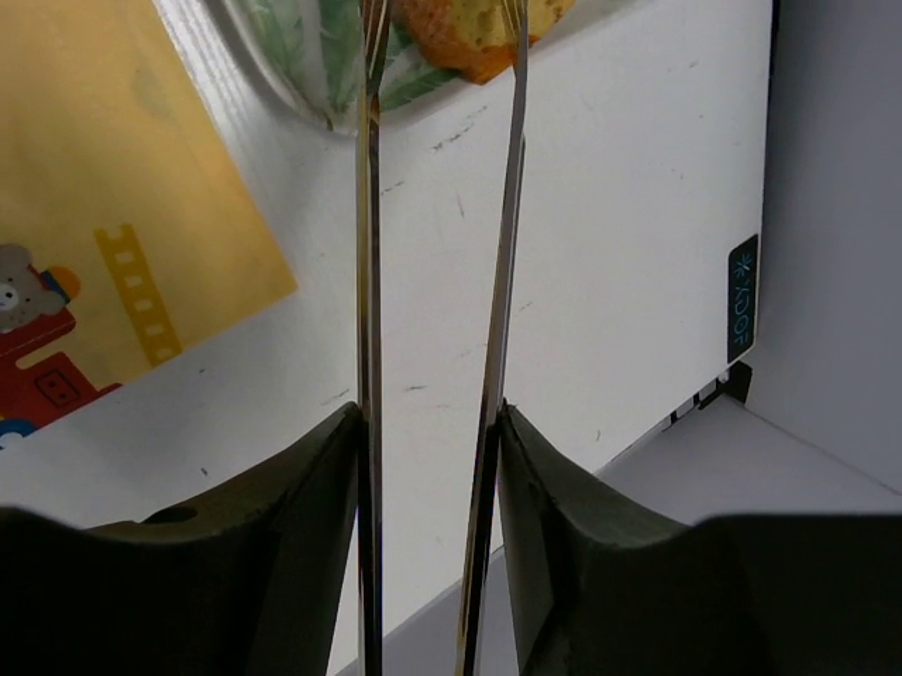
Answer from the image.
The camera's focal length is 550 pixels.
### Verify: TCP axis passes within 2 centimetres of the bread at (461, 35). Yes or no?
No.

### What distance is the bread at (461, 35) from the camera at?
19.9 centimetres.

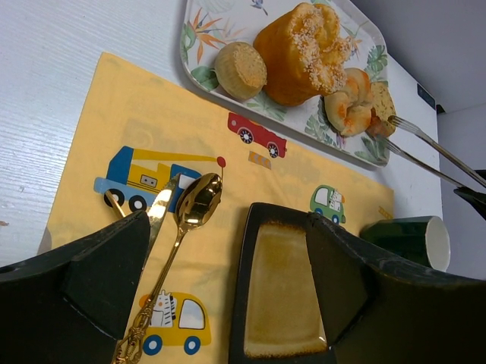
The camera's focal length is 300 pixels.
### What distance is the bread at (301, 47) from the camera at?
34.1 centimetres.

